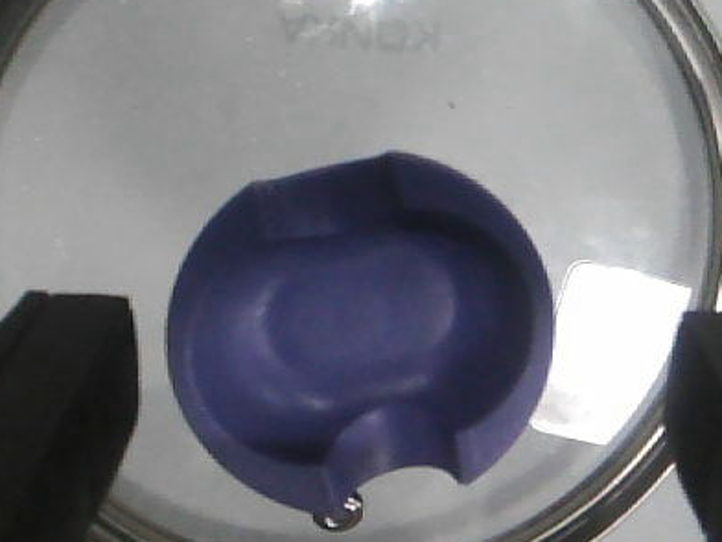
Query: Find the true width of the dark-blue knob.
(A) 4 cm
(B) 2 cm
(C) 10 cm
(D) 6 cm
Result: D
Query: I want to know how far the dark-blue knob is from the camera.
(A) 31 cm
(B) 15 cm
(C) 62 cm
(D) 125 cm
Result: B
